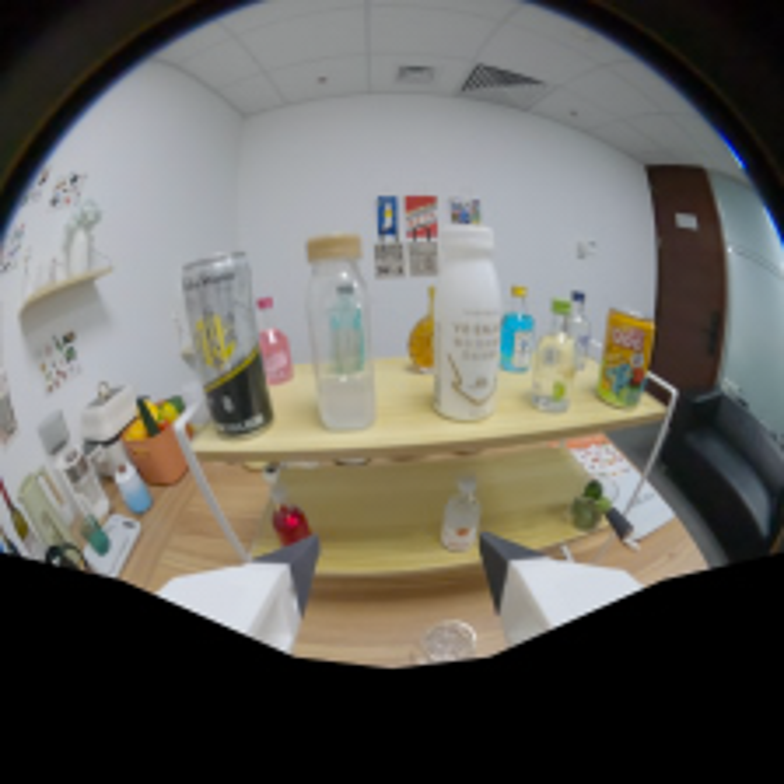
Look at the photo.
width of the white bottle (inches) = 1.8
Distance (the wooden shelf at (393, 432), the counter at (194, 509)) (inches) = 23.8
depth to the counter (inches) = 21.9
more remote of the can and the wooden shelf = wooden shelf
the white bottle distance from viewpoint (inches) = 8.1
